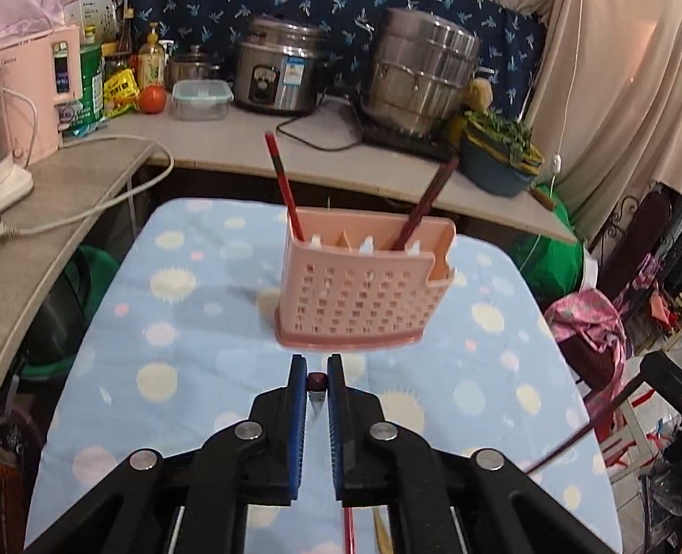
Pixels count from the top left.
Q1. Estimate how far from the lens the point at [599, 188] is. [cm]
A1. 110.3 cm

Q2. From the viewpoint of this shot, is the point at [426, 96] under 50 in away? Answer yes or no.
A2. Yes

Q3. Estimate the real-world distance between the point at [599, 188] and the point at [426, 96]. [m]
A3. 0.956 m

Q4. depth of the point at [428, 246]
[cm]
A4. 40.0 cm

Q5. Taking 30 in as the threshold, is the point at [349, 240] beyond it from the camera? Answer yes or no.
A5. No

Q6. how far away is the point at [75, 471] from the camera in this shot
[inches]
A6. 8.2 in

